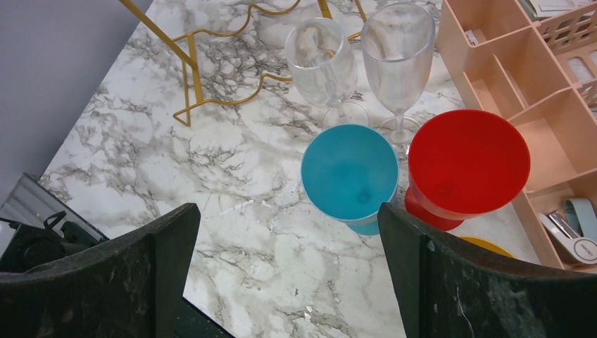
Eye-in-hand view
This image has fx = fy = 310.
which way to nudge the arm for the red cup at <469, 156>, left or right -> right
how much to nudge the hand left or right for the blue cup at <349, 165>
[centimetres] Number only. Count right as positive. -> +5.7
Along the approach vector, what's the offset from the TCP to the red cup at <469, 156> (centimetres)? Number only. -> 8.4
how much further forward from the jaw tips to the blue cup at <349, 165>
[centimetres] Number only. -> 13.0
